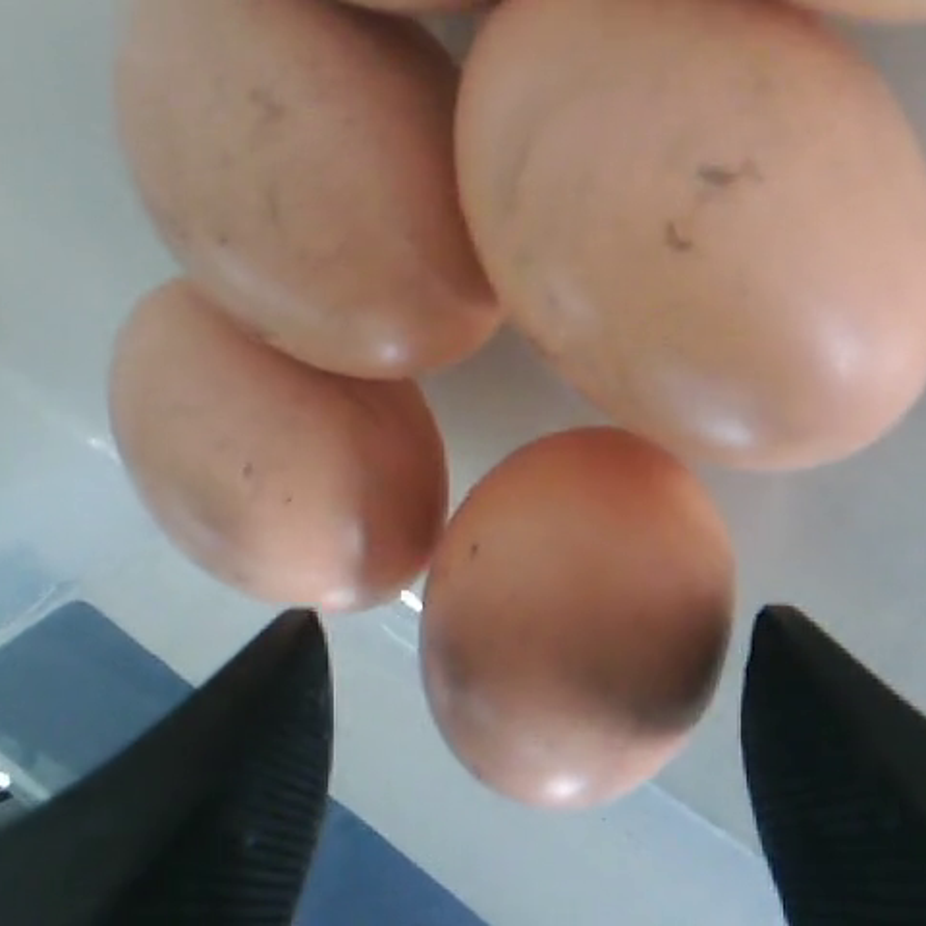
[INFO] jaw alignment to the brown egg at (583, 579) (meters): 0.006 right, 0.015 up
